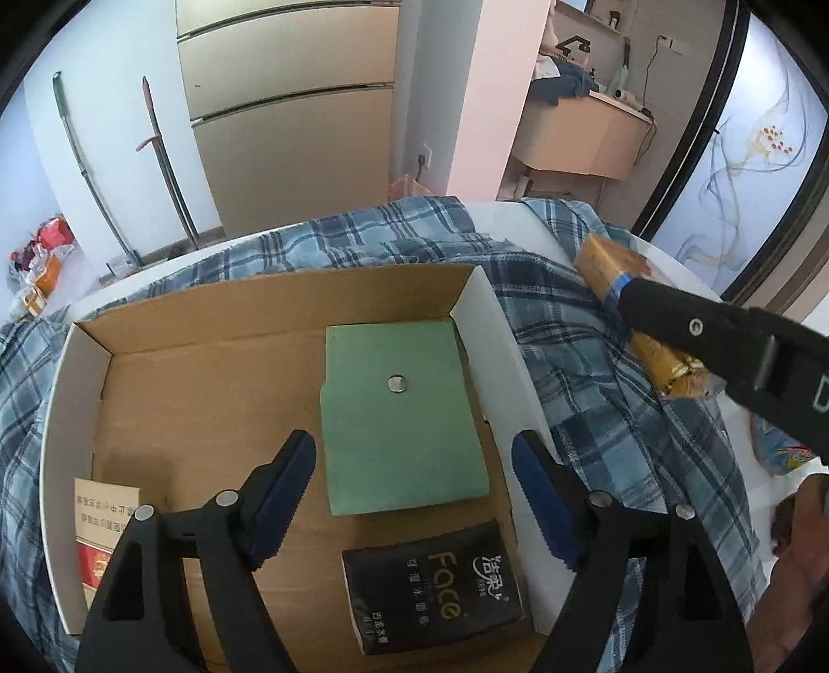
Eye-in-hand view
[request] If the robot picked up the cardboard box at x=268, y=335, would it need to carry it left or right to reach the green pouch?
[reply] Right.
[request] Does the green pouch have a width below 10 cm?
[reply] Yes.
